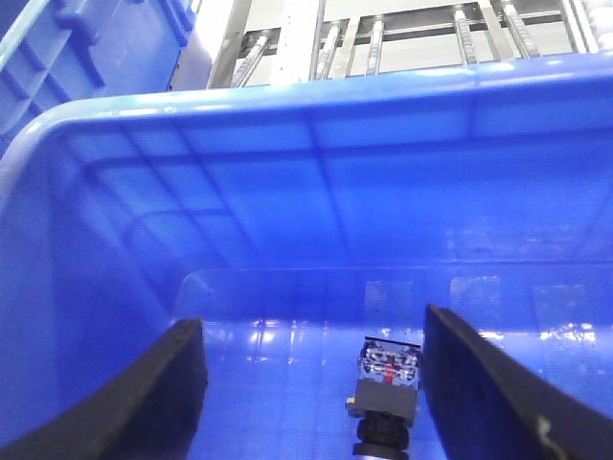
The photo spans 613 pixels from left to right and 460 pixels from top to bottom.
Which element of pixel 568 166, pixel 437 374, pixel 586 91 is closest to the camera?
pixel 437 374

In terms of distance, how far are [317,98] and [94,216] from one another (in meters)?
0.14

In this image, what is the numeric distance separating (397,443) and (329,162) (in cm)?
14.8

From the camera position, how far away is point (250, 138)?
0.22m

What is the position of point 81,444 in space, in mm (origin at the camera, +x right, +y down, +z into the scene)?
(-32, 31, 66)

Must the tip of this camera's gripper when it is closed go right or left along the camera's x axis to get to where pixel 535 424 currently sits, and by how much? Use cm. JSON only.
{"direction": "right", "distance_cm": 3.2}

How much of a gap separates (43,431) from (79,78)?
32.8 centimetres

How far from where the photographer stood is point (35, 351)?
0.706 ft

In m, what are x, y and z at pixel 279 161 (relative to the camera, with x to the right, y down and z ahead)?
(-0.015, -0.029, 0.229)

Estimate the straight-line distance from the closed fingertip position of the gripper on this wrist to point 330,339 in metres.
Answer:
0.19

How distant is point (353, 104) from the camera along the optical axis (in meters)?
0.19

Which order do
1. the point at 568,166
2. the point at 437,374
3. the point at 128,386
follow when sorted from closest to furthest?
1. the point at 128,386
2. the point at 437,374
3. the point at 568,166

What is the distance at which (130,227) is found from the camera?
283mm

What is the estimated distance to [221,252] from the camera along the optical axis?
1.047 feet

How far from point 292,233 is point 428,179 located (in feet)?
0.31

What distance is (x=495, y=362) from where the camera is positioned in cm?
8.7

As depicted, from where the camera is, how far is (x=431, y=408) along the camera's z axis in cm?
11.2

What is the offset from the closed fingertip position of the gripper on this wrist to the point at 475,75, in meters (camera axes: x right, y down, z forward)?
(0.064, -0.088, 0.066)

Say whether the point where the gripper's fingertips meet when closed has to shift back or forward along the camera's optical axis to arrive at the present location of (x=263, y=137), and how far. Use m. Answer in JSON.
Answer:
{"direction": "forward", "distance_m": 0.098}

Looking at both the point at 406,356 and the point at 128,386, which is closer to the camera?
the point at 128,386

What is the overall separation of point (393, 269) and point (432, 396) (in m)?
0.20

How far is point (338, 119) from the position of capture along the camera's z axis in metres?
0.20

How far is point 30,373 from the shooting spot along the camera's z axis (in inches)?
8.31

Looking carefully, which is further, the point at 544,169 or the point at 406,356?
the point at 406,356

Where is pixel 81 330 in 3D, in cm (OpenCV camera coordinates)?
(-11.8, 5.7, 24.5)

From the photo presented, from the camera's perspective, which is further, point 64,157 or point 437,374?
point 64,157

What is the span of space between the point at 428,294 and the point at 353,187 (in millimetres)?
102
